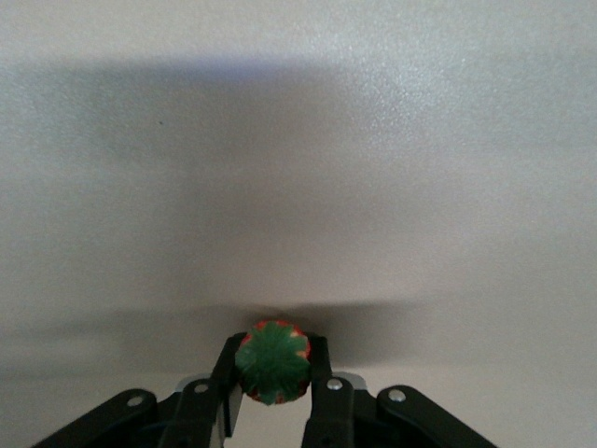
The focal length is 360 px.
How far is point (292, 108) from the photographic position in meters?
0.125

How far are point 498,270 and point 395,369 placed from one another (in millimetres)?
62

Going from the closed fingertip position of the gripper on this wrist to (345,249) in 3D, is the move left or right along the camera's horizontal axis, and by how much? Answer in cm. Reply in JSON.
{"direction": "right", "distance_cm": 2.8}

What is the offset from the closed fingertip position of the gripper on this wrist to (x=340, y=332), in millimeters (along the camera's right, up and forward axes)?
(28, 14, -10)

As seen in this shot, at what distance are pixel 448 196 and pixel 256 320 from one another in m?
0.091

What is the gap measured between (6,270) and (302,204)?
0.120m

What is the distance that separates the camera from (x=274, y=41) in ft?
0.387

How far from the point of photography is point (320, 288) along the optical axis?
147mm

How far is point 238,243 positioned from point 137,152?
0.049 m

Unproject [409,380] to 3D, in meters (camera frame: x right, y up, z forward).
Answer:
(0.049, -0.070, 0.162)

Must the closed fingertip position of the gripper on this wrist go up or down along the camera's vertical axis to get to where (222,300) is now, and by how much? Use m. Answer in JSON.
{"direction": "up", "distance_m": 0.029}

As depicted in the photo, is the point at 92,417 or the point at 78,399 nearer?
the point at 92,417

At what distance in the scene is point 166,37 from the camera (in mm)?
117

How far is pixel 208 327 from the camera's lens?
0.152 metres

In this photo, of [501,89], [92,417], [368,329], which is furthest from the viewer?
[368,329]

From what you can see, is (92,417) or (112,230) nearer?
(92,417)

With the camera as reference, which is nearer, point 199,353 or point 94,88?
point 94,88

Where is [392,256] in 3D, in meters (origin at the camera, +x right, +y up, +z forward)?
(0.036, -0.012, 0.143)

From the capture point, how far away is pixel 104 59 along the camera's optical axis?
11.9 centimetres

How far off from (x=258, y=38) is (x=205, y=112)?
30 mm

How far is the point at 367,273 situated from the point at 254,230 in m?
0.048

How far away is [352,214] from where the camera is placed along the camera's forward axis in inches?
5.39

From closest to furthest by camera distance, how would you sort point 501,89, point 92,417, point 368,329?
point 92,417 < point 501,89 < point 368,329

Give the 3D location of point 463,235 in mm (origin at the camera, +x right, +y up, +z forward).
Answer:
(63, -4, 140)

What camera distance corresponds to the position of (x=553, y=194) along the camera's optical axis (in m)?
0.136

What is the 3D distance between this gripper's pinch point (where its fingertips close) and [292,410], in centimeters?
2.7

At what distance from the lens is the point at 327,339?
15.5cm
